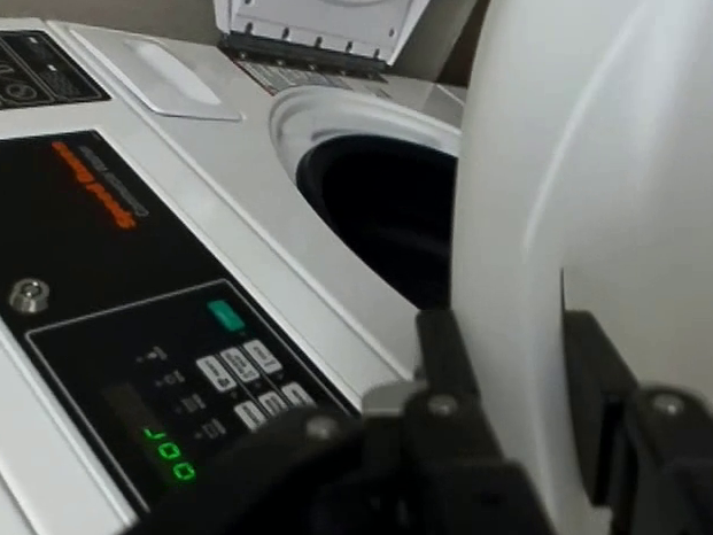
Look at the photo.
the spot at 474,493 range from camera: 9.8 cm
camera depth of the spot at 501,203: 16.8 cm
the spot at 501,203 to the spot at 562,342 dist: 3.0 cm
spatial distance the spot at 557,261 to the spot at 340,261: 39.8 cm
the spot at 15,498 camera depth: 34.2 cm
